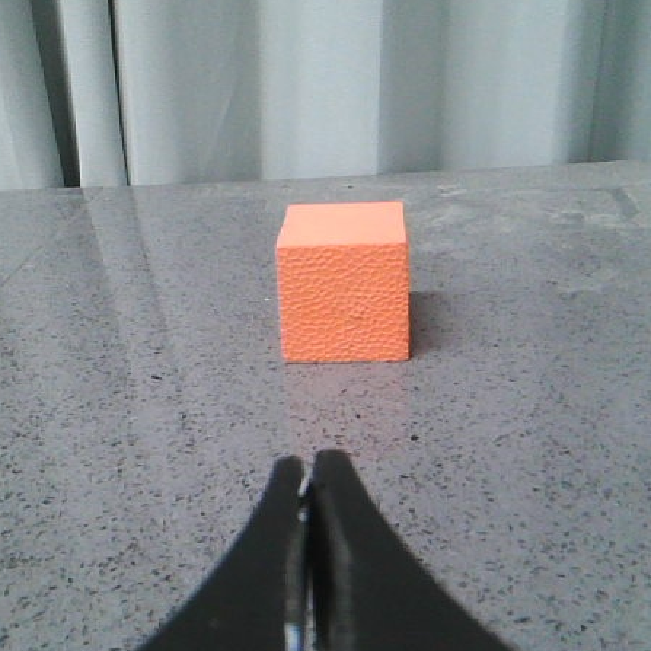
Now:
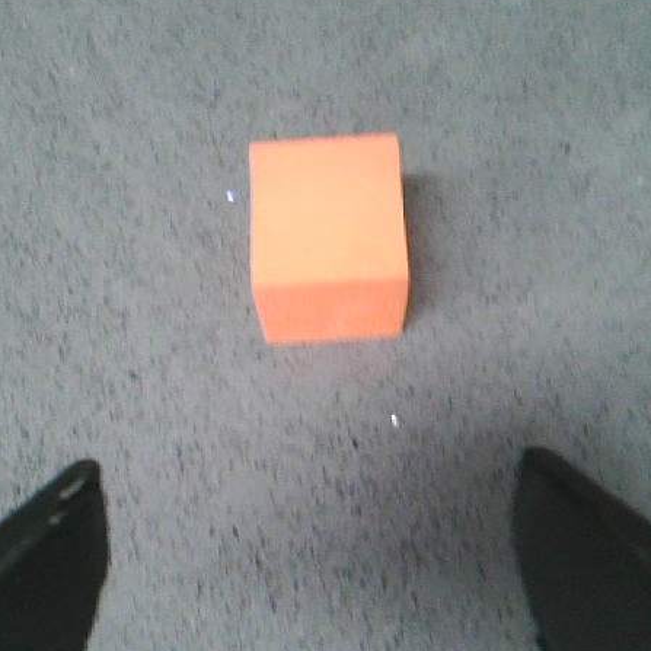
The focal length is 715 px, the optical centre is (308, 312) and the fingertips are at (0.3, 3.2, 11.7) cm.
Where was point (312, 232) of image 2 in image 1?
[330, 228]
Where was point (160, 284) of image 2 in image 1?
[196, 335]
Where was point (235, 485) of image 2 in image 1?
[233, 437]
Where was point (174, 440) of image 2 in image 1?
[180, 410]
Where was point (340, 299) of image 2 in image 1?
[350, 277]
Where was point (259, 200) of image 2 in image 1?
[291, 220]
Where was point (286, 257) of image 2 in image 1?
[307, 236]
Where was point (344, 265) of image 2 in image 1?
[354, 238]
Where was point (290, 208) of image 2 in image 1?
[315, 222]
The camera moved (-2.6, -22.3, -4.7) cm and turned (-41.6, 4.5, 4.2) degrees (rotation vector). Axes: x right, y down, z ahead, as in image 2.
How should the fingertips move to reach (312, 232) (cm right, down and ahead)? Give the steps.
Match in image 1: (330, 228)
Lens distortion: small
Corrected for the turn = (330, 228) rotated by (41.6, -4.5, -4.2) degrees = (232, -491)
Parallax in y = -491 − 232 = -723 px
Pixels from centre = -491 − 312 = -803 px
Depth = (focal length × move down − pixels from centre × move ahead) ÷ parallax = (715 × (-22.3) − (-803) × (-4.7)) ÷ (-723) = (-15944.5 − 3774.1) ÷ (-723) = -19718.6 ÷ (-723) = 27.3 cm
Right of the camera = (x − centre x) × depth ÷ focal length = (312 − 308) × 27.3 ÷ 715 = 0.2 cm
Down from the camera = (y − centre y) × depth ÷ focal length = (232 − 312) × 27.3 ÷ 715 = -3.1 cm
Offset = (right, down, depth) − fingertips = (0.2, -3.1, 27.3) − (0.3, 3.2, 11.7) = (-0.1, -6.3, 15.6) cm
Between the fingers? no
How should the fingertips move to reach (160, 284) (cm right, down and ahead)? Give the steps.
Match in image 1: (196, 335)
Lens distortion: small
Corrected for the turn = (196, 335) rotated by (41.6, -4.5, -4.2) degrees = (71, -273)
Parallax in y = -273 − 284 = -557 px
Pixels from centre = -273 − 312 = -585 px
Depth = (focal length × move down − pixels from centre × move ahead) ÷ parallax = (715 × (-22.3) − (-585) × (-4.7)) ÷ (-557) = (-15944.5 − 2749.5) ÷ (-557) = -18694 ÷ (-557) = 33.6 cm
Right of the camera = (x − centre x) × depth ÷ focal length = (160 − 308) × 33.6 ÷ 715 = -7.0 cm
Down from the camera = (y − centre y) × depth ÷ focal length = (284 − 312) × 33.6 ÷ 715 = -1.3 cm
Offset = (right, down, depth) − fingertips = (-7.0, -1.3, 33.6) − (0.3, 3.2, 11.7) = (-7.3, -4.5, 21.9) cm
Between the fingers? no
